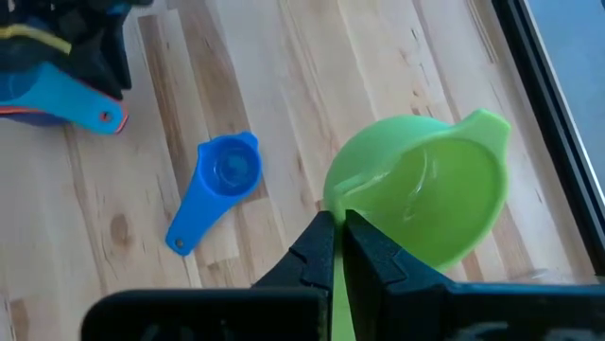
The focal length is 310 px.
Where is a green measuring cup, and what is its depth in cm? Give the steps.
Position in the image: (417, 173)
Opposite edges: (350, 139), (501, 207)
Span in pixels = √((501 − 350)² + (207 − 139)²) = 166 px
Physical span ≈ 6.6 cm
Distance = focal length × physical span / span in pixels = 310 × 6.6 / 166 = 12.3 cm
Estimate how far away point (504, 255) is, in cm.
33.1
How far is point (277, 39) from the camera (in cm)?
34.5
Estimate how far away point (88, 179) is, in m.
0.311
